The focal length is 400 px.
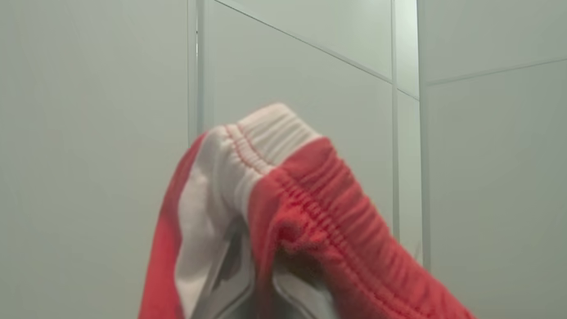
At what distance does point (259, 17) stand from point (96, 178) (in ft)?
1.66

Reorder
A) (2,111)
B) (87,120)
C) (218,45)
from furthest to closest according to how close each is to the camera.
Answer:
(218,45), (87,120), (2,111)

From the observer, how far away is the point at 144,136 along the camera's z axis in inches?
28.74

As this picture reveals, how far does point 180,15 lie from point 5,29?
0.33 m

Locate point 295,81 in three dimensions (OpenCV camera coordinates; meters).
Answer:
(0.029, -0.193, 1.002)

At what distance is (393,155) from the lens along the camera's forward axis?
1.36m

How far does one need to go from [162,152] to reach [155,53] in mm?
187

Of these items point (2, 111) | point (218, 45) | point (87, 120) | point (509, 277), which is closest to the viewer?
point (2, 111)

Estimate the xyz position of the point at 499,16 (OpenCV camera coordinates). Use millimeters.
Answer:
(608, -403, 1150)

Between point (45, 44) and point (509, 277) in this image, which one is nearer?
point (45, 44)

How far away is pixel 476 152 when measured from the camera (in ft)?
3.84

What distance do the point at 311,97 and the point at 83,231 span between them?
0.63 m

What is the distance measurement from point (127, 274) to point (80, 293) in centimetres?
8.7

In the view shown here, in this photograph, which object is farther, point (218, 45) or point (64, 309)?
point (218, 45)

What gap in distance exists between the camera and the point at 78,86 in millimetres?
633

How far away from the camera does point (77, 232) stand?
2.075ft

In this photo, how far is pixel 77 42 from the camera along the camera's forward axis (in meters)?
0.63

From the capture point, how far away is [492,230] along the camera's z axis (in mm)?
1132

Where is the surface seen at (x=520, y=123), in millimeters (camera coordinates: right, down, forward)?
(644, -96, 1107)

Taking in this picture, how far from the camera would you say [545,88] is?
1.07m

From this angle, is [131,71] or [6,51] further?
[131,71]

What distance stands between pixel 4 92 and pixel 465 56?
1156 mm

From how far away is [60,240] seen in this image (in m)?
0.61
